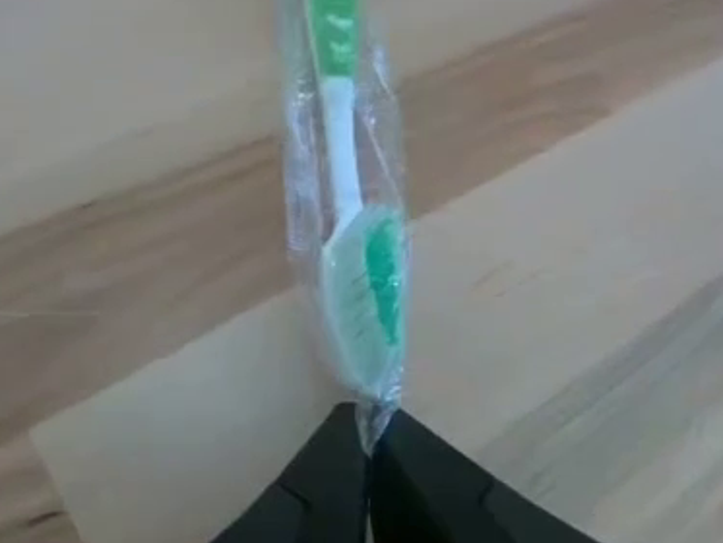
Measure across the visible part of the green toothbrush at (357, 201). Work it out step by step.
True size ≈ 2.4 cm
Endpoints: (285, 205), (405, 199)
Size in pixels = √((405 − 285)² + (205 − 199)²) = 120 px
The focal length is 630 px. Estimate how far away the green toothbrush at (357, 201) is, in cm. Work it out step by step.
Distance = focal length × true size / size in pixels = 630 × 2.4 / 120 = 12.6 cm
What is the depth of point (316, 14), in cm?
12.9
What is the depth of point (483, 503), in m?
0.069
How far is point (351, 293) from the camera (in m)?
0.111
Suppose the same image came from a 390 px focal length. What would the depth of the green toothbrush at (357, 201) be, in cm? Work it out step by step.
Distance = focal length × true size / size in pixels = 390 × 2.4 / 120 = 7.8 cm
